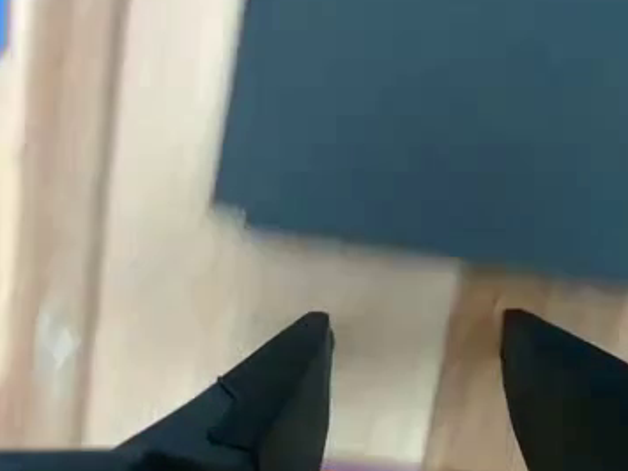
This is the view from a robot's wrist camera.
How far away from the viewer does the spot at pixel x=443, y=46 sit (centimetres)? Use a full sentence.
Measured from the camera, the spot at pixel x=443, y=46 is 10.2 centimetres away.
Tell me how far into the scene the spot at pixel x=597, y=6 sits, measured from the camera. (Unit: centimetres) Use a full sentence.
In camera coordinates, the spot at pixel x=597, y=6 has a depth of 9.7 centimetres.
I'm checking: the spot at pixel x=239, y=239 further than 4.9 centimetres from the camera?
Yes.
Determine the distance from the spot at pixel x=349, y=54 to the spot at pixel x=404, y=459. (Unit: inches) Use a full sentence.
Between the spot at pixel x=349, y=54 and the spot at pixel x=404, y=459, the distance is 3.1 inches.
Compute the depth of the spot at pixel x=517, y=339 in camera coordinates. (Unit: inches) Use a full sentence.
In camera coordinates, the spot at pixel x=517, y=339 has a depth of 3.6 inches.
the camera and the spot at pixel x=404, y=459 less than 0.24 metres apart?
Yes.
